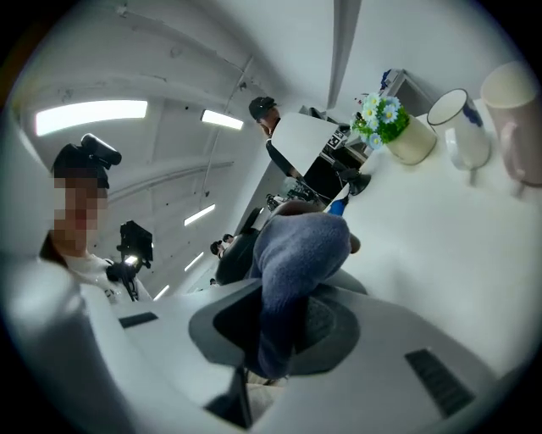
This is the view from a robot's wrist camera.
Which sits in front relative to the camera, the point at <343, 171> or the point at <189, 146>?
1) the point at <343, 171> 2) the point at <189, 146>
1)

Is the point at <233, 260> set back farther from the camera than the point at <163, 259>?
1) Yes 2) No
2)

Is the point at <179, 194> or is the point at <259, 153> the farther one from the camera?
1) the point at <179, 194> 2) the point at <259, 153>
2)

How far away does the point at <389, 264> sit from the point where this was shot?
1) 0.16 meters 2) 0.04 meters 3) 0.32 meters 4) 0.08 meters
1)

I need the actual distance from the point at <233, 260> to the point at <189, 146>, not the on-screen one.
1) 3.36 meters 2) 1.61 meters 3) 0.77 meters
1)

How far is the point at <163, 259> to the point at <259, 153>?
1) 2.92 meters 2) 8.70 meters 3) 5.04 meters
3)

